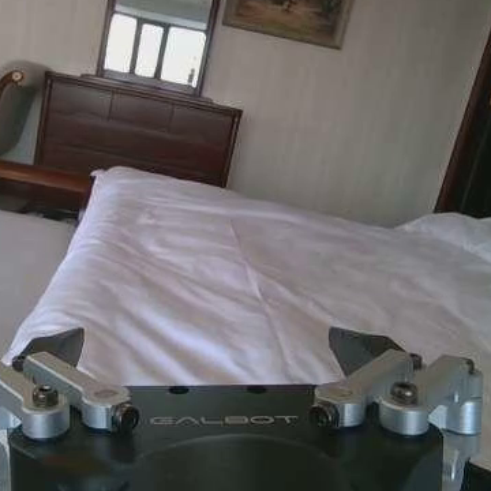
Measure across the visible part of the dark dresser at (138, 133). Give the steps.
Real span ≈ 112.0 cm
Edge pixels: (41, 117), (232, 149)
Span in pixels = √((232 − 41)² + (149 − 117)²) = 194 px
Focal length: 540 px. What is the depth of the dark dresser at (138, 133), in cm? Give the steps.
Distance from the camera = focal length × real span / span in pixels = 540 × 112.0 / 194 = 311.8 cm
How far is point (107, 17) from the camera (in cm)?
337.0
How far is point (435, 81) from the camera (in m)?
3.582
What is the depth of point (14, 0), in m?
3.387
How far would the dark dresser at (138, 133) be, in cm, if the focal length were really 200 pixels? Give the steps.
Distance from the camera = focal length × real span / span in pixels = 200 × 112.0 / 194 = 115.5 cm
